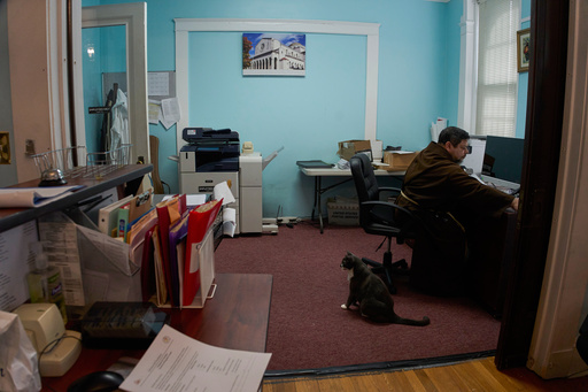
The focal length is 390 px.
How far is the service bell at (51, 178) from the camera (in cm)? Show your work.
Opposite edges: (38, 184), (66, 183)
Physical span ≈ 8.6 cm
Apparent span = √((66 - 38)² + (184 - 183)²) = 28 px
Distance = focal length × physical span / apparent span = 390 × 8.6 / 28 = 119.8 cm
